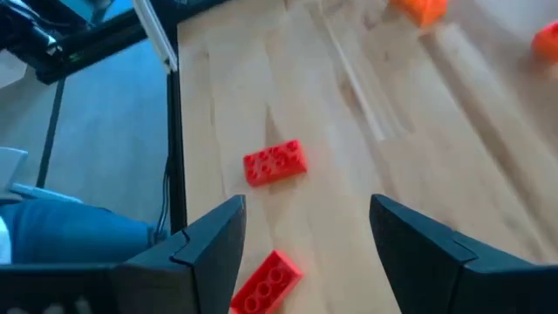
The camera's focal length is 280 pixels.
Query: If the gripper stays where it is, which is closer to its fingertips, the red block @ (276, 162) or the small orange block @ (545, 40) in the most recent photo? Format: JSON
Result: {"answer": "red block"}
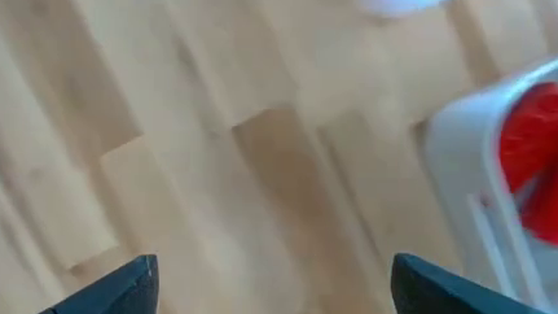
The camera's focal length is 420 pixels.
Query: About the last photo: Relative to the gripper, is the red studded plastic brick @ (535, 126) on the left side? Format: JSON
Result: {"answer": false}
